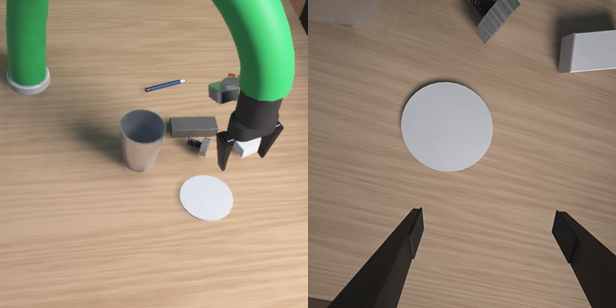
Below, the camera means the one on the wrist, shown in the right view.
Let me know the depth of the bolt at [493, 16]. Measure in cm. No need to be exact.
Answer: approx. 14 cm
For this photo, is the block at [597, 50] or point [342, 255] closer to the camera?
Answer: the block at [597, 50]
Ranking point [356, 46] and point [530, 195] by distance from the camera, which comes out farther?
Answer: point [530, 195]
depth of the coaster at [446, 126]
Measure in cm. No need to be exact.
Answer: approx. 21 cm
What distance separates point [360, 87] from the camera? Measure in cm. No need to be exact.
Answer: approx. 20 cm
